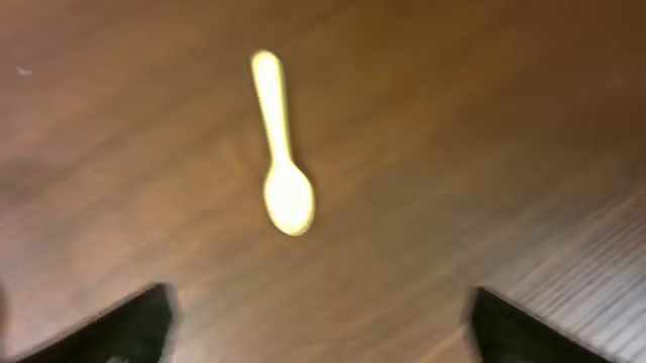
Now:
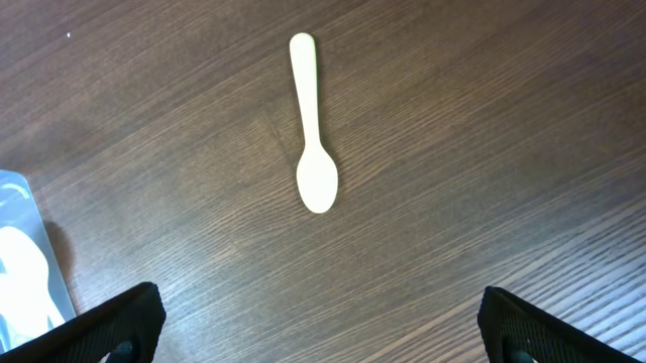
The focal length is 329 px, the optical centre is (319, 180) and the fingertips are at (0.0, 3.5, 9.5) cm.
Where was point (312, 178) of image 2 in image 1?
[283, 197]
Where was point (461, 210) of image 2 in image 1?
[450, 218]
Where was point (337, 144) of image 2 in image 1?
[310, 160]
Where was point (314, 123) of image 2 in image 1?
[282, 140]
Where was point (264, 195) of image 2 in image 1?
[231, 221]
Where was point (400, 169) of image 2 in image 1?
[379, 179]
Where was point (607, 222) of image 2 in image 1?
[605, 216]
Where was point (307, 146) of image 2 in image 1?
[276, 164]
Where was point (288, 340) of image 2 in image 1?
out of view
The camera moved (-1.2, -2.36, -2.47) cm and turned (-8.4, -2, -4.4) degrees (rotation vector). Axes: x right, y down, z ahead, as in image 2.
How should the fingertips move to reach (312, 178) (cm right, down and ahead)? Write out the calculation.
Same point in image 1: (283, 197)
Lens distortion: small
Corrected for the turn = (283, 197) rotated by (8.4, 2, 4.4) degrees = (295, 146)
Parallax in y = 146 − 178 = -32 px
Pixels from centre = 146 − 180 = -34 px
Depth = (focal length × move down − pixels from centre × move ahead) / parallax = (329 × (-2.36) − (-34) × (-2.47)) / (-32) = (-776.44 − 83.98) / (-32) = -860.42 / (-32) = 26.9 cm
Right of the camera = (x − centre x) × depth / focal length = (312 − 319) × 26.9 / 329 = -0.6 cm
Down from the camera = (y − centre y) × depth / focal length = (178 − 180) × 26.9 / 329 = -0.2 cm
From the fingertips = (right, down, depth) − fingertips = (-0.6, -0.2, 26.9) − (0.0, 3.5, 9.5) = (-0.6, -3.7, 17.4) cm
Between the fingers? no
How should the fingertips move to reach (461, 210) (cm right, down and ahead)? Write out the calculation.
Same point in image 1: (450, 218)
Lens distortion: small
Corrected for the turn = (450, 218) rotated by (8.4, 2, 4.4) degrees = (461, 180)
Parallax in y = 180 − 210 = -30 px
Pixels from centre = 180 − 180 = 0 px
Depth = (focal length × move down − pixels from centre × move ahead) / parallax = (329 × (-2.36) − 0 × (-2.47)) / (-30) = (-776.44 − 0) / (-30) = -776.44 / (-30) = 25.9 cm
Right of the camera = (x − centre x) × depth / focal length = (461 − 319) × 25.9 / 329 = 11.2 cm
Down from the camera = (y − centre y) × depth / focal length = (210 − 180) × 25.9 / 329 = 2.4 cm
From the fingertips = (right, down, depth) − fingertips = (11.2, 2.4, 25.9) − (0.0, 3.5, 9.5) = (11.2, -1.1, 16.4) cm
Between the fingers? no
